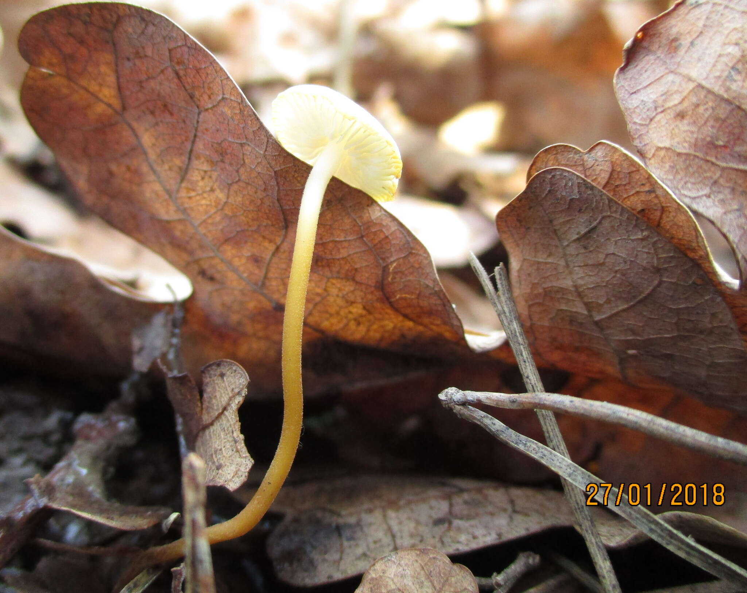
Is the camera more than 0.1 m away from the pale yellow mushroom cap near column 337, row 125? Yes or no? no
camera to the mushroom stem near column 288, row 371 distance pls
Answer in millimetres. roughly 54 mm
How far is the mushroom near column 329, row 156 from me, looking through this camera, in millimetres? roughly 59 mm
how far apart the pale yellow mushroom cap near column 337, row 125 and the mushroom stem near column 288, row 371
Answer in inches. roughly 0.9 in
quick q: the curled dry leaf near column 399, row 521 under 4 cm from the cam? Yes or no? no
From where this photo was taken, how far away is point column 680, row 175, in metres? roughly 0.054 m
